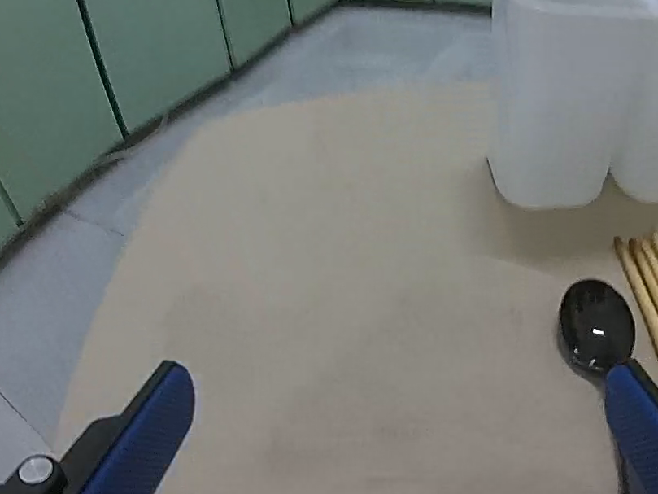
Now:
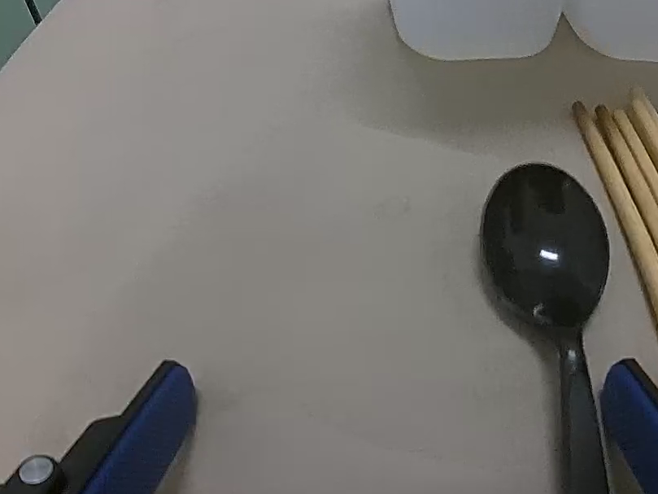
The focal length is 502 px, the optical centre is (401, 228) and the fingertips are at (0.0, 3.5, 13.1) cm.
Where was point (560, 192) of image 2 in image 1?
[606, 298]
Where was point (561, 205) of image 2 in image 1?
[607, 308]
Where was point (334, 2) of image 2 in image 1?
[443, 157]
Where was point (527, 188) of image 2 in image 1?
[586, 292]
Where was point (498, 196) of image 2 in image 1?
[567, 303]
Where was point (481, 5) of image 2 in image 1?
[555, 169]
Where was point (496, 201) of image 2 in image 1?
[568, 300]
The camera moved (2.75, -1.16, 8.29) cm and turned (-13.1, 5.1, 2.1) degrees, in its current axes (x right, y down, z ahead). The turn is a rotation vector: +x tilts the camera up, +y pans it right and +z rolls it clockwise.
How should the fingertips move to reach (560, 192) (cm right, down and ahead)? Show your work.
Match in image 1: (606, 298)
Lens distortion: too large to triangulate
Depth by eye ≈ 12.4 cm
Right of the camera ≈ 4.1 cm
Down from the camera ≈ -0.9 cm
Offset = (right, down, depth) - fingertips = (4.1, -0.9, 12.4) - (0.0, 3.5, 13.1) = (4.1, -4.4, -0.7) cm
Would the fingertips close on that exact spot? no
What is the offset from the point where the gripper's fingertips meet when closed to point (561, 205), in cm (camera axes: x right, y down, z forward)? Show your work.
Match in image 1: (607, 308)
Lens distortion: too large to triangulate
Depth by eye ≈ 12.2 cm
Right of the camera = (x - centre x) × depth / focal length = (561 - 401) × 12.2 / 502 = 3.9 cm
Down from the camera = (y - centre y) × depth / focal length = (205 - 228) × 12.2 / 502 = -0.6 cm
Offset = (right, down, depth) - fingertips = (3.9, -0.6, 12.2) - (0.0, 3.5, 13.1) = (3.9, -4.1, -0.9) cm
Would the fingertips close on that exact spot? no
